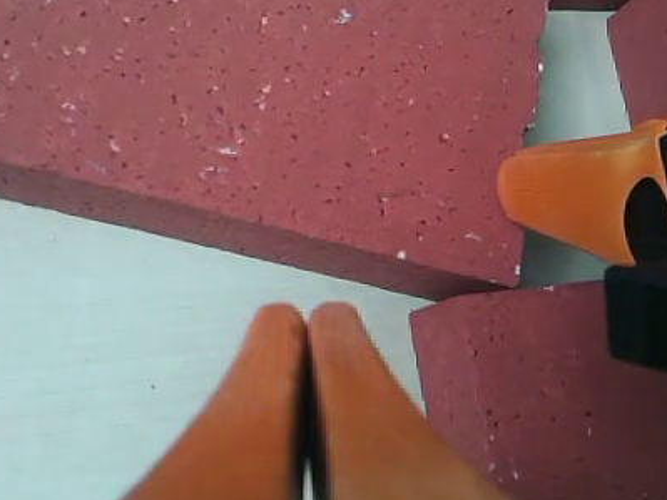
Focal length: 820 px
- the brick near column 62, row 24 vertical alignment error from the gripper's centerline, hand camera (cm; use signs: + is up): 1.7
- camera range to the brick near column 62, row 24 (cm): 26.2
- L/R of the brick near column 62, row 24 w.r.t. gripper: left
